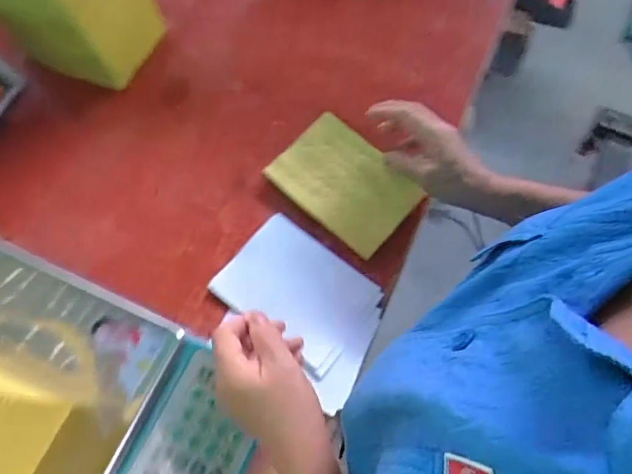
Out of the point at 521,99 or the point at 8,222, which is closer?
the point at 8,222

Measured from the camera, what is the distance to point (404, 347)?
31.1 centimetres

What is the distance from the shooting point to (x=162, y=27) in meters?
0.645

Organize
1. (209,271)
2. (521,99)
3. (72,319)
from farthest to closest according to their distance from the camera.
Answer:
(521,99)
(209,271)
(72,319)

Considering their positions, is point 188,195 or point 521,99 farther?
point 521,99

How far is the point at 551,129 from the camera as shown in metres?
1.766

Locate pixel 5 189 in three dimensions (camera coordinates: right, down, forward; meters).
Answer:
(-0.360, -0.055, 0.561)

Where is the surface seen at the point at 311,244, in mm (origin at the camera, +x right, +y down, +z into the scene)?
(-6, 8, 545)

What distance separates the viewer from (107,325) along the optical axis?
41.7 cm

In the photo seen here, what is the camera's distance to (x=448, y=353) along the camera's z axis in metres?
0.278

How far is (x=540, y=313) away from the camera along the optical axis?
0.775 ft

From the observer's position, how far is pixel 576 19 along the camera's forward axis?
1.675m

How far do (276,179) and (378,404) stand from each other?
1.139 ft

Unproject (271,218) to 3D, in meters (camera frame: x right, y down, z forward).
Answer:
(-0.051, -0.021, 0.557)

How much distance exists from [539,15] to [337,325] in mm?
1599

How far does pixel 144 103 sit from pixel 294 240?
280mm

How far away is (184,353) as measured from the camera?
1.371 feet

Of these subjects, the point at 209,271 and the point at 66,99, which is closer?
the point at 209,271

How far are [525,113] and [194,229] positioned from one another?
1569mm

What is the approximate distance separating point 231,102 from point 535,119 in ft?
4.841

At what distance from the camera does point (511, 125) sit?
1759 millimetres

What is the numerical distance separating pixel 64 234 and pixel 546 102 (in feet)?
5.625

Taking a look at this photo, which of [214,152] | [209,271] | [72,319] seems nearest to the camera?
[72,319]
